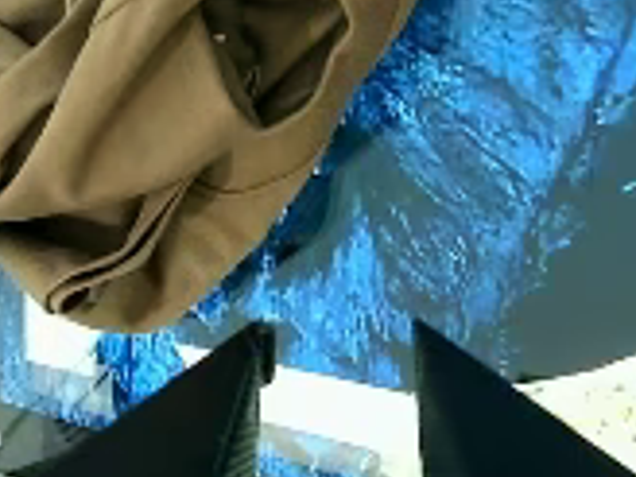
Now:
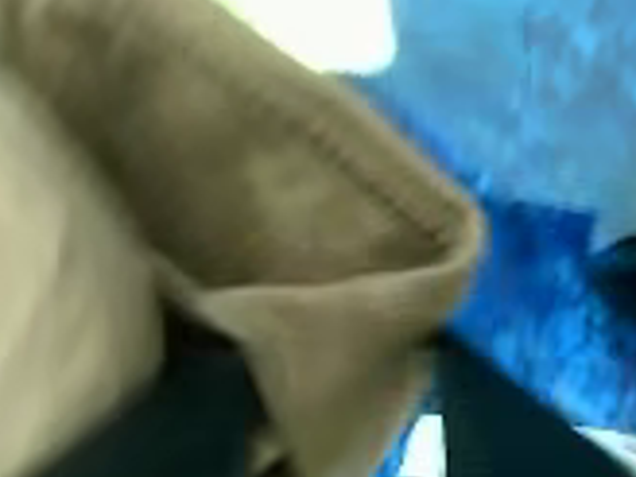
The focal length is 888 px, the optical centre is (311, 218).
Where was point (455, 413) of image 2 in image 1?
on the gripper
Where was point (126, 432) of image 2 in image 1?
on the gripper
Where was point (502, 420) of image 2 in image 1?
on the gripper
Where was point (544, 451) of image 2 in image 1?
on the gripper
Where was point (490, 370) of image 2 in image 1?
on the gripper
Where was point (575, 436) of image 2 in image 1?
on the gripper
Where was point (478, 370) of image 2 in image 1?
on the gripper
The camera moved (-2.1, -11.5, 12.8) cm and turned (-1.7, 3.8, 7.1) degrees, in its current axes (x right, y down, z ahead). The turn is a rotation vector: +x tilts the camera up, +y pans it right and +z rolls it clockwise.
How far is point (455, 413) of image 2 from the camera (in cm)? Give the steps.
Same point in image 1: it moves with the camera, so can't triangulate
Depth by eye ~ 13.4 cm
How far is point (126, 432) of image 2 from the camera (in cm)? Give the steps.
Same point in image 1: it moves with the camera, so can't triangulate
Depth by eye ~ 11.7 cm
